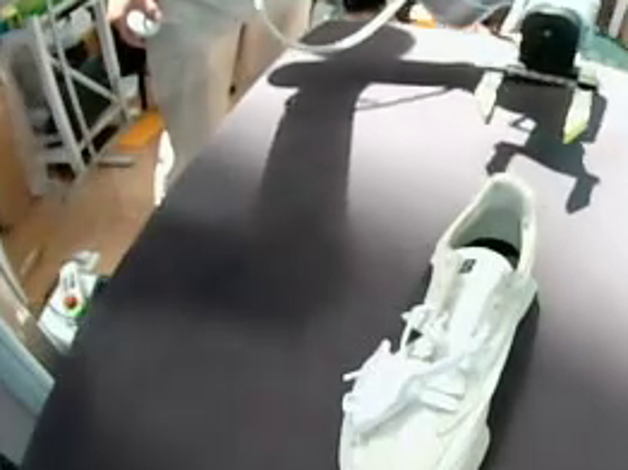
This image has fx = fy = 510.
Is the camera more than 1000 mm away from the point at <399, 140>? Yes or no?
No
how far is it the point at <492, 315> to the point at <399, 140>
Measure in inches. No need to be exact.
14 in
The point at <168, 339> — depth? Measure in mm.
457 mm
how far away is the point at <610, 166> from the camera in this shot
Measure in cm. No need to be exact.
59 cm
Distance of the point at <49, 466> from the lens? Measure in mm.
379 mm
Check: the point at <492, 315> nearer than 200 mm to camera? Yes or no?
No
